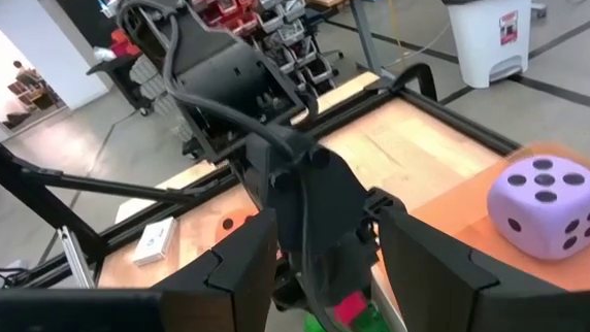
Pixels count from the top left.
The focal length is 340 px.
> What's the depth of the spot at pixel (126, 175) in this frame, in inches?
About 121.8 in.
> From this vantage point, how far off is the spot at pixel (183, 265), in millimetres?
About 592 mm.
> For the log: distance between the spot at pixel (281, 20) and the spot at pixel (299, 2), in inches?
About 6.5 in.
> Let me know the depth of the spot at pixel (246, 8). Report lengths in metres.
About 2.095 m.
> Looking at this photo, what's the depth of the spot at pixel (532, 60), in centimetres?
About 207.0 cm.
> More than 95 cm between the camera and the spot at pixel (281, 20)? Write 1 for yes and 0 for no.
1
